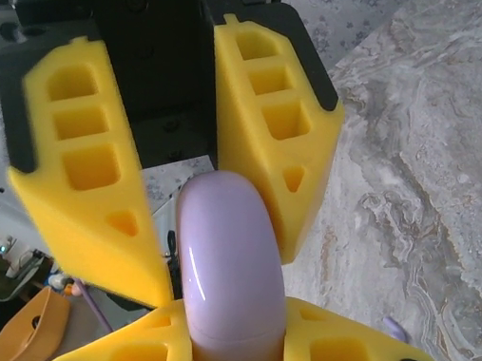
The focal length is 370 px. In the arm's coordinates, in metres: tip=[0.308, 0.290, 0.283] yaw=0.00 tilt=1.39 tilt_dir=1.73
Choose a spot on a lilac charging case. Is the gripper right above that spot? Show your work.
Lilac charging case: at (229, 275)
Going straight down, the gripper lands at: (236, 320)
Gap right in the picture: about 0.019 m
Gap up in the picture: about -0.010 m (as if seen from straight overhead; perspective puts the point's pixel above the landing spot)
Picture right, in the arm's axes = (cos(yaw), sin(yaw)) = (cos(0.00), sin(0.00)) = (1.000, 0.000)
Picture up, in the arm's axes = (-sin(yaw), cos(yaw)) = (0.000, 1.000)
Move = gap right * picture right + gap up * picture up = 0.019 * (1.000, 0.000) + (-0.010) * (0.000, 1.000) = (0.019, -0.010) m
Target = tip + move = (0.308, 0.290) + (0.019, -0.010) = (0.327, 0.280) m
Length of the move = sqrt(0.019^2 + (-0.010)^2) = 0.021 m
Lined up (within 0.02 m)? 0.021 >= 0.02, so no
